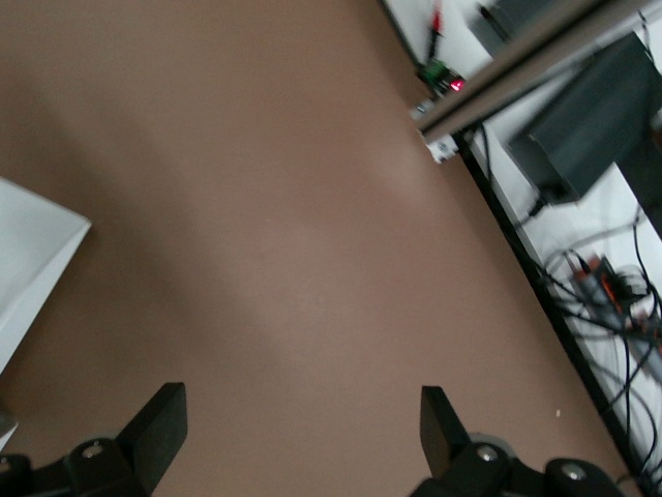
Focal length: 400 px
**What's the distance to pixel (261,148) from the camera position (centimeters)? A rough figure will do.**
48 cm from the camera.

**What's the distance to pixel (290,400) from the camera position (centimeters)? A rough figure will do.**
48 cm from the camera.

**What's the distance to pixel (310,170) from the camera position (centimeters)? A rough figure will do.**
50 cm from the camera.

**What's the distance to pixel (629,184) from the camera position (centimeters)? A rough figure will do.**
61 cm from the camera.

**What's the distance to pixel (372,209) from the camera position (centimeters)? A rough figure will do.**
51 cm from the camera.

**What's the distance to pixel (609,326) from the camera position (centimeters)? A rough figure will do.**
58 cm from the camera.

